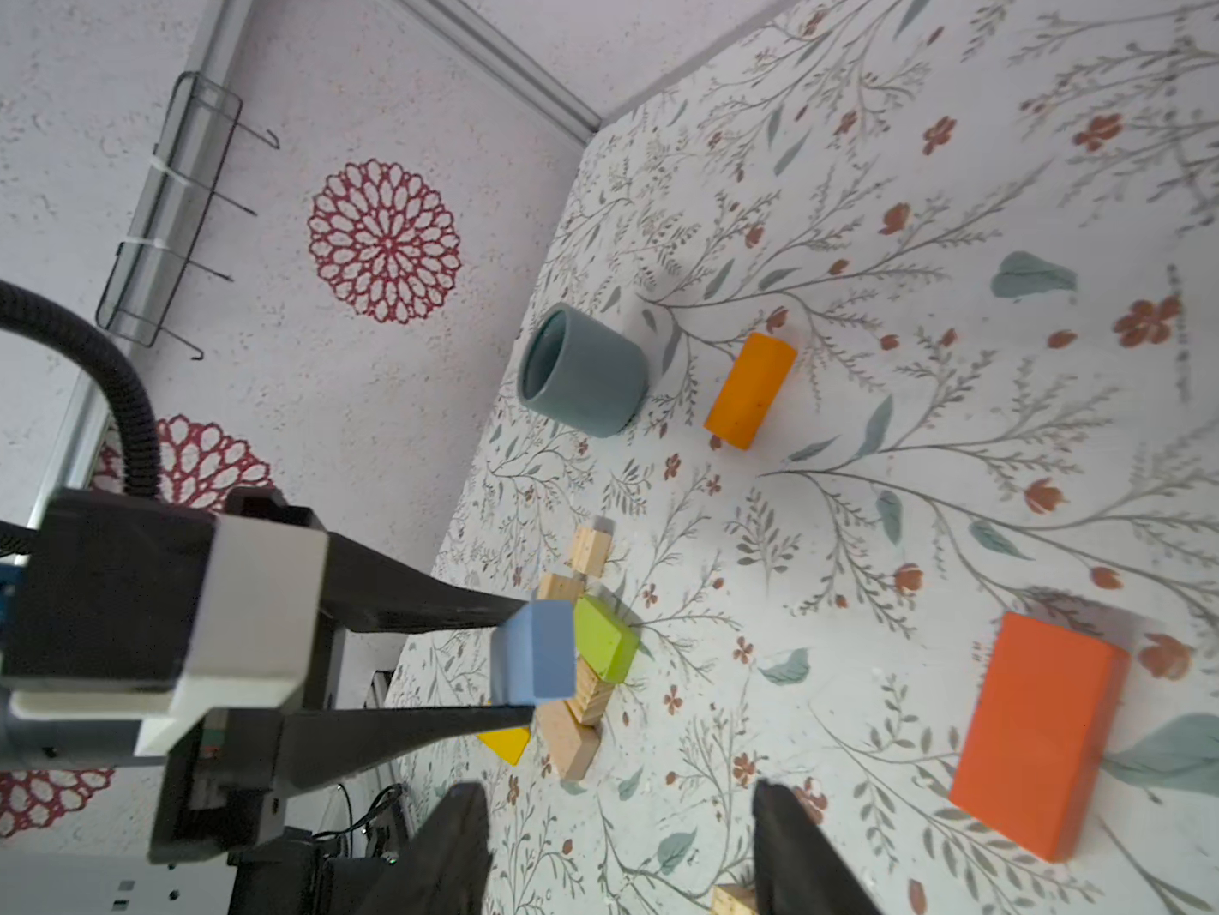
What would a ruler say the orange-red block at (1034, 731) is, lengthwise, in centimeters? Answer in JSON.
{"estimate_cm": 6.0}

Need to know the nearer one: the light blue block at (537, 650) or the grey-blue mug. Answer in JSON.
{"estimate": "light blue block"}

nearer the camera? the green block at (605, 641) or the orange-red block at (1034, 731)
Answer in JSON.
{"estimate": "orange-red block"}

